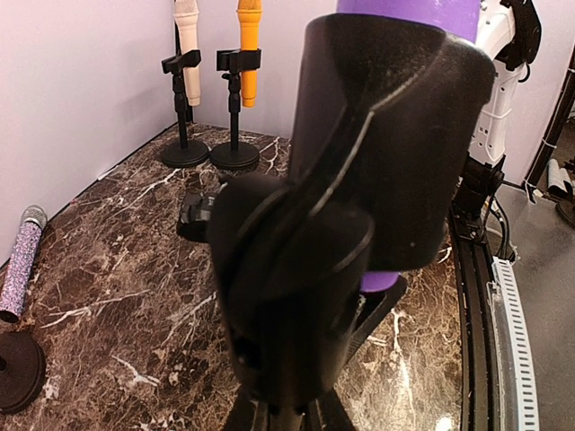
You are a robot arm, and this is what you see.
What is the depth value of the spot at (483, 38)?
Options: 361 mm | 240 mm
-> 240 mm
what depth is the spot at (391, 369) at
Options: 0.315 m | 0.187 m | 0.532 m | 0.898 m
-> 0.315 m
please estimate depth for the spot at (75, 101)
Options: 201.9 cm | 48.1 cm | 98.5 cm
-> 48.1 cm
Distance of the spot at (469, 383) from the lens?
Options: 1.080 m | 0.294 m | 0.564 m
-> 0.294 m
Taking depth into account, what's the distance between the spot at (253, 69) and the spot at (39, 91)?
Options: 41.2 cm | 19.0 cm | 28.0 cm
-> 41.2 cm
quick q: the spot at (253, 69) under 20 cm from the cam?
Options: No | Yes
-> No
